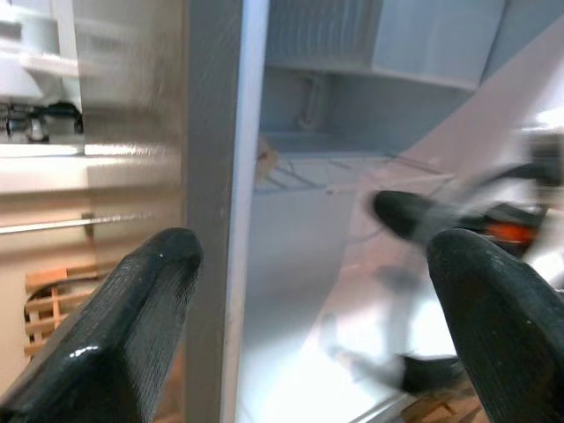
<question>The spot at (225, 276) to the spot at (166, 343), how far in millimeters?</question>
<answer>102 mm.</answer>
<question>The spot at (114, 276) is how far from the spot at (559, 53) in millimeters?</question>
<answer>449 mm.</answer>
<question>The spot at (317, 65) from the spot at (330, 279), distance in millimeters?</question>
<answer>285 mm.</answer>
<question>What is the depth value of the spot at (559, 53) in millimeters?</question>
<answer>349 mm.</answer>
